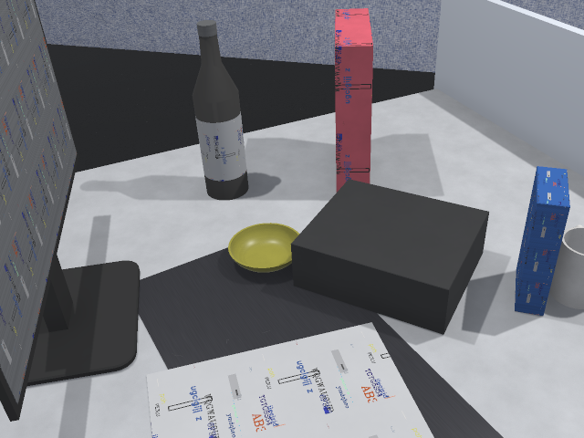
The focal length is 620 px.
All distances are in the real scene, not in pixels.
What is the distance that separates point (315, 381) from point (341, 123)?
0.428m

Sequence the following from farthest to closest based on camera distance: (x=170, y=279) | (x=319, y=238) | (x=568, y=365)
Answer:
(x=170, y=279), (x=319, y=238), (x=568, y=365)

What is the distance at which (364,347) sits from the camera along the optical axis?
0.782 m

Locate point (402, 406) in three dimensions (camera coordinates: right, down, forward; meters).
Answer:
(0.127, 0.214, 0.704)

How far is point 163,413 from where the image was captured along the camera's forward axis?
71.2 cm

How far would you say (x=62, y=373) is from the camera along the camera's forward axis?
2.490 feet

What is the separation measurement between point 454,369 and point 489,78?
723 mm

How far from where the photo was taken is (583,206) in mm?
1015

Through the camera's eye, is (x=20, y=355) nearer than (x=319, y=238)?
Yes

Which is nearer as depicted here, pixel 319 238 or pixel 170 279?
pixel 319 238

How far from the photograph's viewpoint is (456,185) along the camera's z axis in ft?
3.570

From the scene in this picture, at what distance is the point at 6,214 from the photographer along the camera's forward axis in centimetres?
61.8

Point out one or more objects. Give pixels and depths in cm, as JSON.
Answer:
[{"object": "monitor", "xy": [32, 231], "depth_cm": 69.4}, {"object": "bowl", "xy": [263, 246], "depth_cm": 96.1}, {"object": "box", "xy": [353, 95], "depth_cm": 95.5}, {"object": "bottle", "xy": [218, 121], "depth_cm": 100.0}]

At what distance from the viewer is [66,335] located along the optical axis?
81.4cm

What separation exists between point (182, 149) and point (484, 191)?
1.953ft

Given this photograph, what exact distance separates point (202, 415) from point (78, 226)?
0.473 metres

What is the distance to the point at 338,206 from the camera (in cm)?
91.1

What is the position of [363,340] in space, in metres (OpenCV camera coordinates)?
(0.092, 0.157, 0.791)
